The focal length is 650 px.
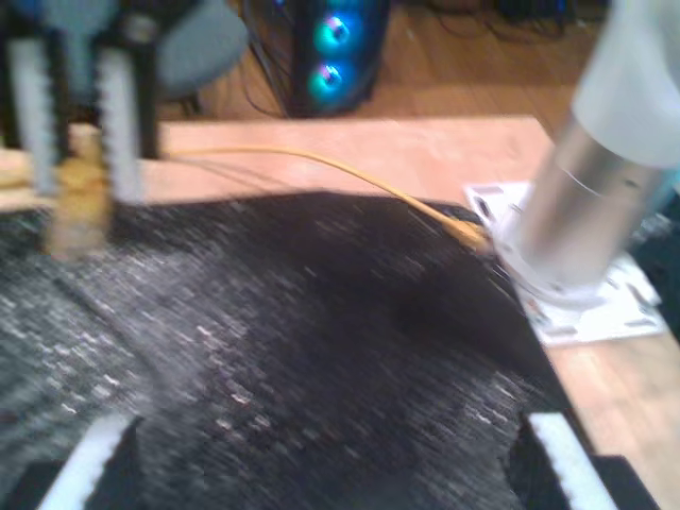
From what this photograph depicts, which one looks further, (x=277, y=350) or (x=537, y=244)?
(x=537, y=244)

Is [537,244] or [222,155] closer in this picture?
[537,244]

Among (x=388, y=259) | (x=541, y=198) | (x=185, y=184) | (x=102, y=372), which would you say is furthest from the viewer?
(x=185, y=184)

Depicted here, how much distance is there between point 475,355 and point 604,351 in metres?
0.171

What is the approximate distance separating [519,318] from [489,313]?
0.070ft

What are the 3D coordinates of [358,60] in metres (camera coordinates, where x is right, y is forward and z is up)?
(0.048, 1.814, 0.557)

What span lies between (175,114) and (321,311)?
1.518 meters

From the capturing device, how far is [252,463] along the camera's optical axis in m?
0.359

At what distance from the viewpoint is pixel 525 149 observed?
70.9cm

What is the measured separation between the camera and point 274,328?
414mm

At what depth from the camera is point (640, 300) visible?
0.578 m

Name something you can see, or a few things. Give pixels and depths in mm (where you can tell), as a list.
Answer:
- white plate (595, 308): 563 mm
- cable (402, 194)

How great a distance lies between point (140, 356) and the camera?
1.277 ft

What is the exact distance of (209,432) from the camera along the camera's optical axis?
367mm

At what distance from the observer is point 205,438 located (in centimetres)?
36.4

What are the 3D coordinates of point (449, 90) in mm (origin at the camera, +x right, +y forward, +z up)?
(366, 2196, 571)

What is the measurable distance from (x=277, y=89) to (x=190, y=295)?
1.624m

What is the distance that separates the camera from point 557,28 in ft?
8.459
